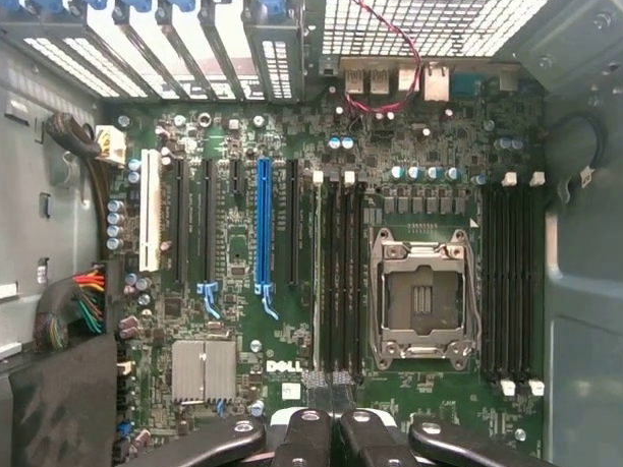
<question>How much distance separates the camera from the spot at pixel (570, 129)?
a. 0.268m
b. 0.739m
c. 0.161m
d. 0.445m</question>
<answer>a</answer>
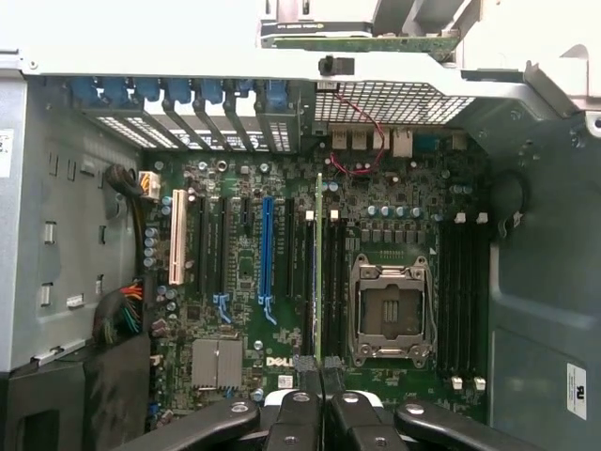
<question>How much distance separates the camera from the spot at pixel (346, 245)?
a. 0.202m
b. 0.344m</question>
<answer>b</answer>
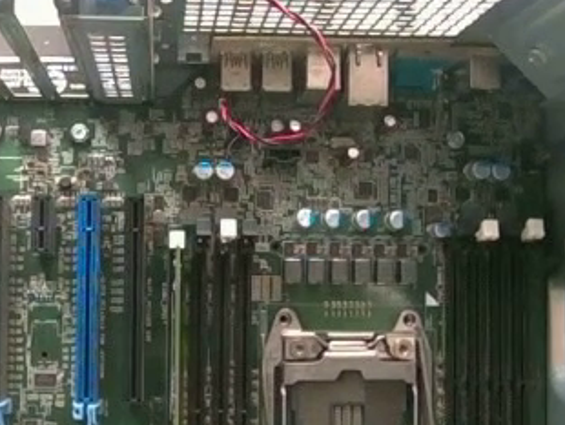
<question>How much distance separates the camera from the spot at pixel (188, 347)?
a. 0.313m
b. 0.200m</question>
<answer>a</answer>
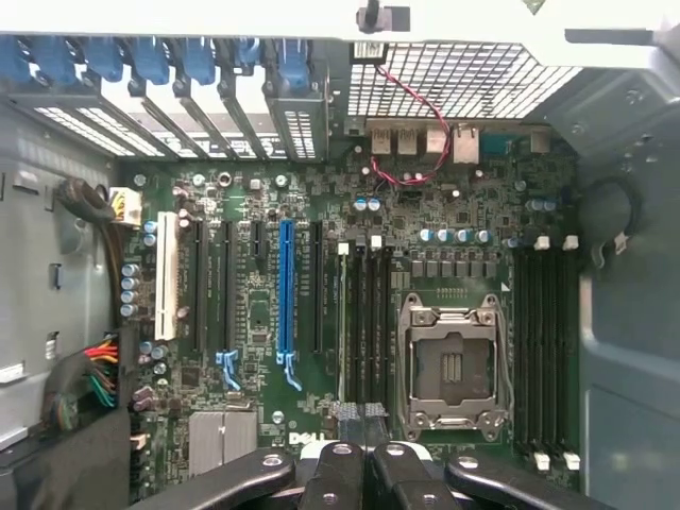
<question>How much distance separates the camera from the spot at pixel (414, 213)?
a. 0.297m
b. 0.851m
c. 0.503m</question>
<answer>a</answer>
